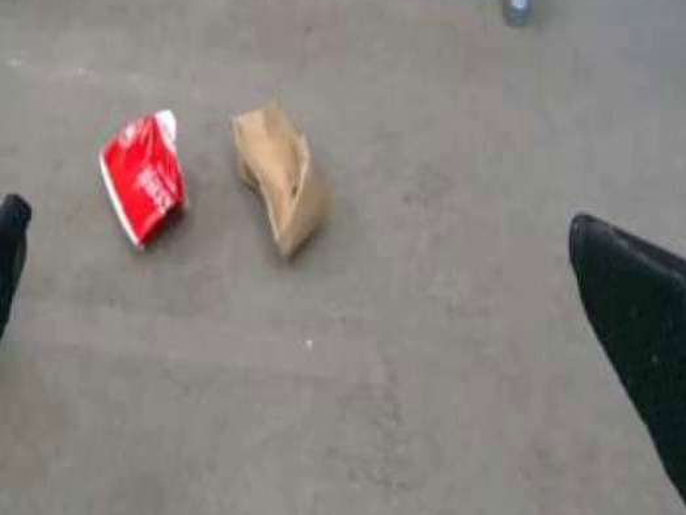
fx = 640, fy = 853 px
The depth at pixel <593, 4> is 129.8 centimetres.
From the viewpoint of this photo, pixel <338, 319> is 66.0 centimetres away.
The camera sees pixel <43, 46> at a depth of 100.1 centimetres.
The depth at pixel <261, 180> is 75.5 centimetres.
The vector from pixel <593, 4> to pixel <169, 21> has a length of 80.3 centimetres.
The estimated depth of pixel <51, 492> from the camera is 49.3 centimetres.
